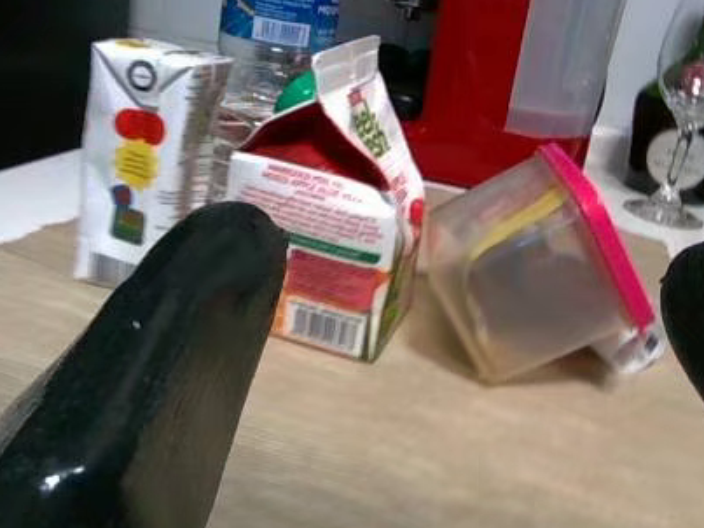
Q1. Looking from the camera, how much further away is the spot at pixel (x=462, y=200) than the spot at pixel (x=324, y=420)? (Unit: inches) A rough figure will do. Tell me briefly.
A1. by 3 inches

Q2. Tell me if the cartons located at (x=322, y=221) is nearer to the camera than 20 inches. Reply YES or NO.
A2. YES

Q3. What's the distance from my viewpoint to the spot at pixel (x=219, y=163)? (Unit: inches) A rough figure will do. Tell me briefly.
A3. About 11 inches.

